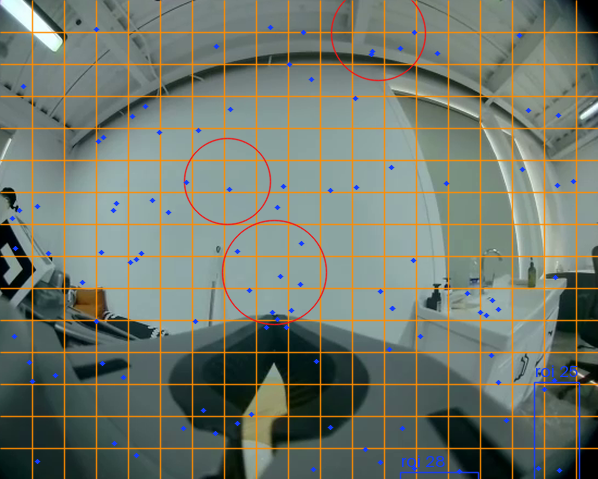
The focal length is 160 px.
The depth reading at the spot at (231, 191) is 81.5 cm.
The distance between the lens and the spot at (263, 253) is 77.8 cm.
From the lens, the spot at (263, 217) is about 80.0 cm away.
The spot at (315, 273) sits 76.9 cm from the camera.
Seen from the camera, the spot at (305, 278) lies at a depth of 76.5 cm.
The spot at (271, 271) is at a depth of 76.7 cm.
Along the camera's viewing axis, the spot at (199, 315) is 73.0 cm out.
